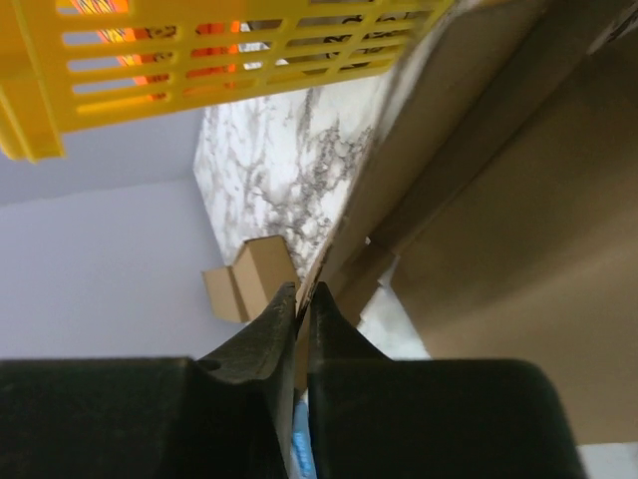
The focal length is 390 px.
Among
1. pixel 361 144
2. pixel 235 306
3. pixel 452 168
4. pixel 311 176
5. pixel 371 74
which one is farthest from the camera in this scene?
pixel 235 306

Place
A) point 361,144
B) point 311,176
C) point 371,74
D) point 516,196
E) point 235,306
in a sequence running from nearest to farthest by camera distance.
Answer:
point 516,196, point 371,74, point 361,144, point 311,176, point 235,306

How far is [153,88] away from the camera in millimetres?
191

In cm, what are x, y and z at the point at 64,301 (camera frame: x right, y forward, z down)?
(-46.2, 69.6, 10.8)

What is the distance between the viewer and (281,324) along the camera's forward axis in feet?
0.331

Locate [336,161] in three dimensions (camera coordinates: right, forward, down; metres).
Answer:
(0.014, 0.381, -0.078)

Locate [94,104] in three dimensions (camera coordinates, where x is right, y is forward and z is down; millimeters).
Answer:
(-107, 182, -65)

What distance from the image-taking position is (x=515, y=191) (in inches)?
8.90

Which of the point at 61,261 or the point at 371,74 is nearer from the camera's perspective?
the point at 371,74

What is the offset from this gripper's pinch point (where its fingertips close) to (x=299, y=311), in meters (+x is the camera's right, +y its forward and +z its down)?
(-0.001, -0.019, 0.004)

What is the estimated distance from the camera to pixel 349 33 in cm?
21.1

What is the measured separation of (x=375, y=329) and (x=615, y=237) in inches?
9.21

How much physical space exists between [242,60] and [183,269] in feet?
2.193

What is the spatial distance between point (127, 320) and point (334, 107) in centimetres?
58.5

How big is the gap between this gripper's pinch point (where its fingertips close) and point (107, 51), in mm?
125

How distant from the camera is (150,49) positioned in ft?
0.538

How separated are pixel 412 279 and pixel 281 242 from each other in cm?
23.7

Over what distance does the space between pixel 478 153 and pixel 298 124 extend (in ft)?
0.781

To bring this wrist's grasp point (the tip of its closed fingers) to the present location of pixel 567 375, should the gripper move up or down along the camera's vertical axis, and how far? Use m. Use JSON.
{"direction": "down", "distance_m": 0.058}

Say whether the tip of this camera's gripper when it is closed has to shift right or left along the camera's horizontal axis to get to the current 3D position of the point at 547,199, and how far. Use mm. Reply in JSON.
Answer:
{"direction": "right", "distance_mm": 130}

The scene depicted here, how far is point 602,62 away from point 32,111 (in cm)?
24.7

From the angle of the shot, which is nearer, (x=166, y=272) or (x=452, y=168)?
(x=452, y=168)

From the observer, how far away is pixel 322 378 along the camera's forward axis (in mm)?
34

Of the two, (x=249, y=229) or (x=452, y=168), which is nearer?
(x=452, y=168)

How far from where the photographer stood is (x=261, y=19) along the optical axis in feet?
0.567

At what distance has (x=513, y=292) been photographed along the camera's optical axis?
243 millimetres

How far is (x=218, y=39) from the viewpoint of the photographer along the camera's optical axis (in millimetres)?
176
